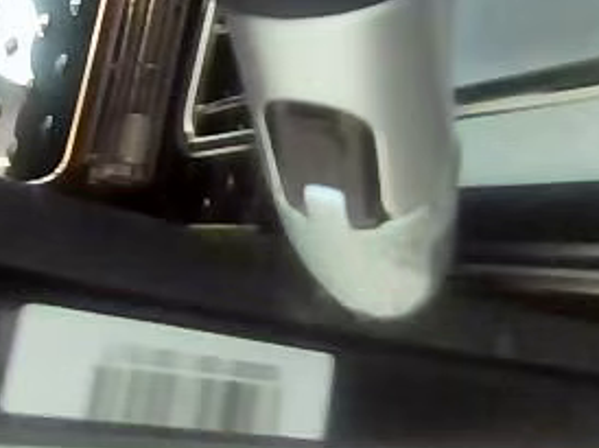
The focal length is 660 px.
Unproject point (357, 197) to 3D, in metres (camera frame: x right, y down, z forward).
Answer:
(0.006, -0.003, 0.075)

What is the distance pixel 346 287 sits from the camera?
0.288 feet

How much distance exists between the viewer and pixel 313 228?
81 mm

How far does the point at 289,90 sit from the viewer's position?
0.218ft

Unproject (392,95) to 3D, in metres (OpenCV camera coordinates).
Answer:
(0.009, -0.013, 0.067)

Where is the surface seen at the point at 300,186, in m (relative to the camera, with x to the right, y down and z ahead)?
(0.000, -0.004, 0.076)

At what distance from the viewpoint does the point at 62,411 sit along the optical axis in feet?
0.224

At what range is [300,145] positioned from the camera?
7.1 centimetres

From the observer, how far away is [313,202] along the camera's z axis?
0.078 m

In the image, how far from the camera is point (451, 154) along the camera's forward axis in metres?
0.079

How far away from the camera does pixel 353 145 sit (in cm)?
7.0

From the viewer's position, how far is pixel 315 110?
2.64 inches
